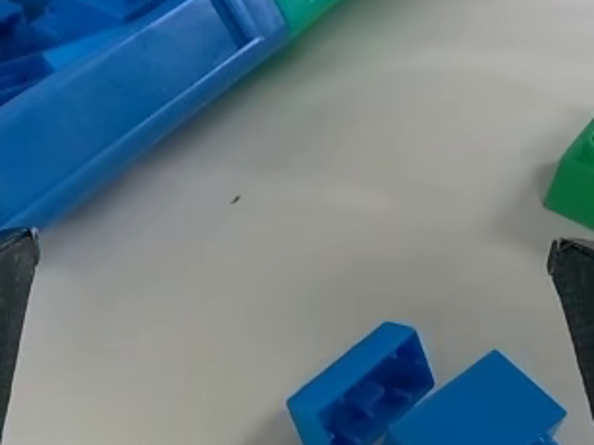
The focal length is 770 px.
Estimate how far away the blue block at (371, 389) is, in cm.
16.2
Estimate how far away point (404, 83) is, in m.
0.251
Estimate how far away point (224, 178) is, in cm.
22.2
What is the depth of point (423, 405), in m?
0.152
